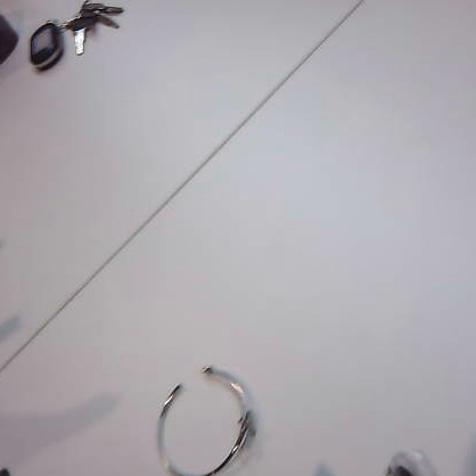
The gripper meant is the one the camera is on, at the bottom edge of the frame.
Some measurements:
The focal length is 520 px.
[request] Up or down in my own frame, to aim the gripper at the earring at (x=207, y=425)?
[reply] down
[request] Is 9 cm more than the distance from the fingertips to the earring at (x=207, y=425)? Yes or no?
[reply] no
